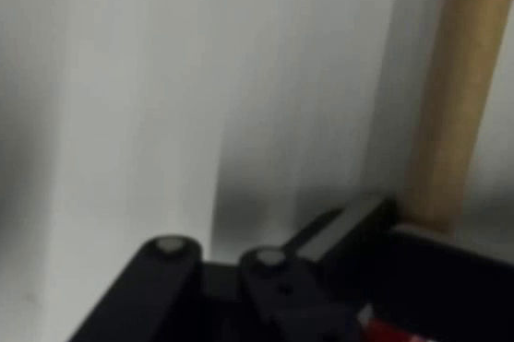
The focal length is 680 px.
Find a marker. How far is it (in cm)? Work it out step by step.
Position in the image: (462, 103)
Endpoints: (441, 10), (506, 25)
Span in the image = sqrt((506 - 441)**2 + (25 - 10)**2) = 67 px
True span ~ 1.3 cm
Distance = focal length * true span / span in the image = 680 * 1.3 / 67 = 13.2 cm
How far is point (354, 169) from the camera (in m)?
0.16
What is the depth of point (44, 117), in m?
0.17
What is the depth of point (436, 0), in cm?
15.3
